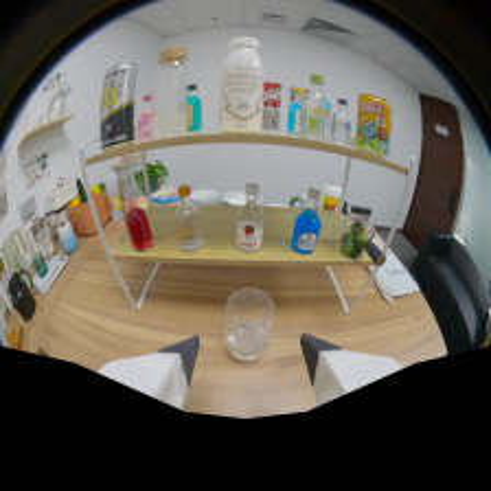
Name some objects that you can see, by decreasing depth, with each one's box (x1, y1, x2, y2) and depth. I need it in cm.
1. white bottle: [105, 171, 125, 221], 64.8 cm
2. two-tier shelf rack: [79, 134, 414, 313], 36.4 cm
3. clear drinking glass: [224, 287, 274, 362], 29.2 cm
4. blue liquid bottle: [292, 189, 322, 254], 26.2 cm
5. clear glass bottle: [175, 184, 204, 252], 25.9 cm
6. clear glass bottle: [118, 175, 153, 252], 25.7 cm
7. clear glass bottle: [237, 184, 263, 252], 25.5 cm
8. pink bottle: [138, 94, 153, 142], 25.5 cm
9. clear glass bottle: [333, 99, 351, 147], 25.2 cm
10. clear glass bottle: [186, 83, 202, 134], 25.1 cm
11. red liquid bottle: [125, 208, 153, 250], 25.1 cm
12. blue liquid bottle: [287, 88, 305, 136], 24.8 cm
13. clear glass bottle: [302, 75, 331, 140], 16.7 cm
14. yellow beverage can: [355, 94, 392, 156], 15.5 cm

